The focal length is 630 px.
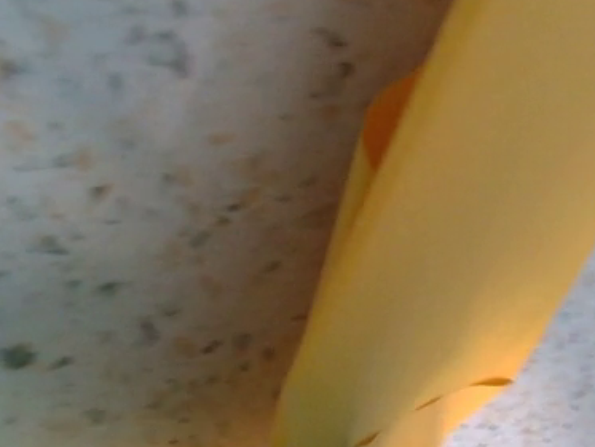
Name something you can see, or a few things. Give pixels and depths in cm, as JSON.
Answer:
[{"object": "orange paper", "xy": [543, 114], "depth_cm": 9.2}]

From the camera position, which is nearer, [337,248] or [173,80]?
[173,80]

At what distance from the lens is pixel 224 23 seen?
0.208ft

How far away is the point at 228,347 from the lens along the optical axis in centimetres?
8.6

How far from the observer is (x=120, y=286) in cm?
7.1

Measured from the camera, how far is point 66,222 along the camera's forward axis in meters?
0.06

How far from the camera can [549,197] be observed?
0.356ft

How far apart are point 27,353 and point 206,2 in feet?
0.14

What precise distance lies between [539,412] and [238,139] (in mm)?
136

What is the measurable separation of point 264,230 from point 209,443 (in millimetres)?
37

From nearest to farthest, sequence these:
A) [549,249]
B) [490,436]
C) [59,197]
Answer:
1. [59,197]
2. [549,249]
3. [490,436]

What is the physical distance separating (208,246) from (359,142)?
2.3cm

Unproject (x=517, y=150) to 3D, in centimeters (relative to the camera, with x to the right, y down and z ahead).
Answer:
(3.2, -1.0, 9.2)

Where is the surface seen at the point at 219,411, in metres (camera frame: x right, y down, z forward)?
(-0.012, 0.028, 0.091)

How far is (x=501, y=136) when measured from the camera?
0.09 meters

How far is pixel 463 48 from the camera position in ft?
0.24

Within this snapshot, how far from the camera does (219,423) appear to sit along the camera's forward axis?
93 millimetres

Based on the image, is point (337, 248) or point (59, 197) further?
point (337, 248)
